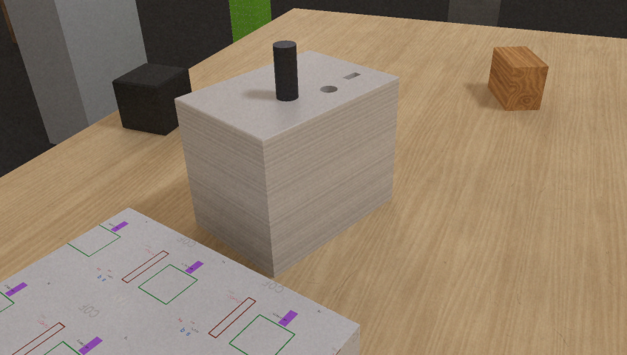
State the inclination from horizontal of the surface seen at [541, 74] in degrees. 90°.
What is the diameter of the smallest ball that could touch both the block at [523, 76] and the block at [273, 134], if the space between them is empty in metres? 0.15 m.
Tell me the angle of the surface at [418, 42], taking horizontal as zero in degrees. 0°.
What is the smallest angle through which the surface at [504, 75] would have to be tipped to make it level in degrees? 90°.
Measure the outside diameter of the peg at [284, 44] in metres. 0.01 m.
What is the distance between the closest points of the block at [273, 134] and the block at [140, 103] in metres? 0.10 m.
